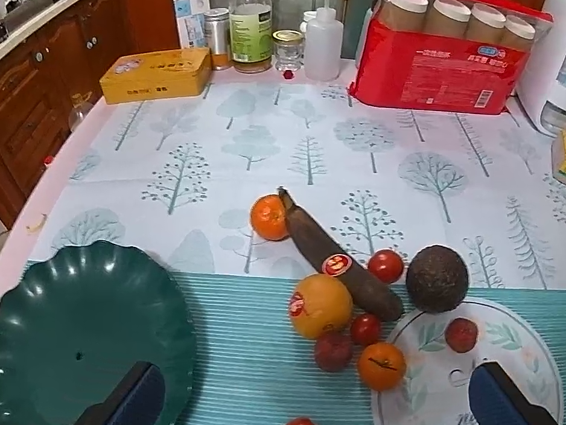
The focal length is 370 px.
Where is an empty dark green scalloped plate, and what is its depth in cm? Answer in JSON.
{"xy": [73, 353], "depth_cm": 28.7}
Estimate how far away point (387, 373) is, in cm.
28.0
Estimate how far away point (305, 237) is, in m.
0.341
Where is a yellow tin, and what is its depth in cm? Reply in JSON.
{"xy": [155, 75], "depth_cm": 50.5}
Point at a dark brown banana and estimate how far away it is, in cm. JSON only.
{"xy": [346, 268], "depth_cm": 33.2}
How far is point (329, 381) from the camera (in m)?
0.304
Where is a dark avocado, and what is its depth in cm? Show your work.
Pixel: (436, 279)
Edge pixels: (431, 246), (442, 312)
Apparent size = sqrt((442 - 431)^2 + (312 - 246)^2) = 67 px
Physical size ≈ 6.0 cm
Distance from the camera = focal length * physical size / apparent size = 370 * 6.0 / 67 = 33.1 cm
